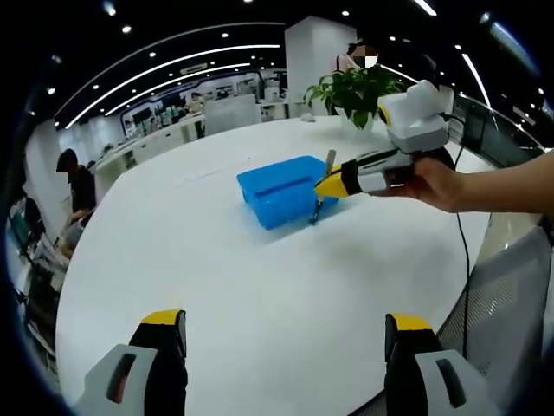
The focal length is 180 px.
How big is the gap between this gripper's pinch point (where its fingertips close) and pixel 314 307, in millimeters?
88

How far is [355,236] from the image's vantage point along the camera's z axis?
26.7 centimetres

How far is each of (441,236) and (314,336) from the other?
287 millimetres

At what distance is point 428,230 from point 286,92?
10.632ft

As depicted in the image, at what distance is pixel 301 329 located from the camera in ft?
0.564

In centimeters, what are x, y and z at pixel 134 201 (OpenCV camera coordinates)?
(-47.5, -7.1, 42.2)

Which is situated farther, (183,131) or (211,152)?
(183,131)

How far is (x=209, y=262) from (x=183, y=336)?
18.5cm

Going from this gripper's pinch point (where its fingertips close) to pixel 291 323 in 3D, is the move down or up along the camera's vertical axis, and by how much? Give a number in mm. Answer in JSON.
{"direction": "down", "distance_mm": 50}

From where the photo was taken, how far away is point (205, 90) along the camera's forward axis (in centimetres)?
367.3

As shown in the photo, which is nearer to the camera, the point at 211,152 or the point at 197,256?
the point at 197,256

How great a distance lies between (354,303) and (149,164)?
1010 mm

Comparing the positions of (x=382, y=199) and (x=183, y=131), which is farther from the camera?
(x=183, y=131)

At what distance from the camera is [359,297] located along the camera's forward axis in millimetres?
193

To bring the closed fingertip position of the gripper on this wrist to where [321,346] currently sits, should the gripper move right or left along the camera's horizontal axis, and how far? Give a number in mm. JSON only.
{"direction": "right", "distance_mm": 33}

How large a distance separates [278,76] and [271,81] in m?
0.291

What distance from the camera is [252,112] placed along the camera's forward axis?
1.329 m

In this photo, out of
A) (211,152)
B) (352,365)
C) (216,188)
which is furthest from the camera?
(211,152)

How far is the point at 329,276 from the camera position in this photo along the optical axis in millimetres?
219

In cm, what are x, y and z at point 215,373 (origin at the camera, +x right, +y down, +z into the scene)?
(-7.4, 15.6, 13.3)

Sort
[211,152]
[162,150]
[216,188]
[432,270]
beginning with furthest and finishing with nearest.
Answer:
1. [162,150]
2. [211,152]
3. [216,188]
4. [432,270]

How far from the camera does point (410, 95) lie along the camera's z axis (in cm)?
11.4

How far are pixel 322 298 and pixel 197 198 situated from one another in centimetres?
34.4

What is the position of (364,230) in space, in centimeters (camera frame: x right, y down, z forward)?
(12.7, 0.9, 27.5)

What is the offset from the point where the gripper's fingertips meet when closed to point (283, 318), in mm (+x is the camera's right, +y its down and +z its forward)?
(-6, 46, 68)

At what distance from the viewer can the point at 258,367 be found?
0.465 feet

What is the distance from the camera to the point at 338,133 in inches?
28.74
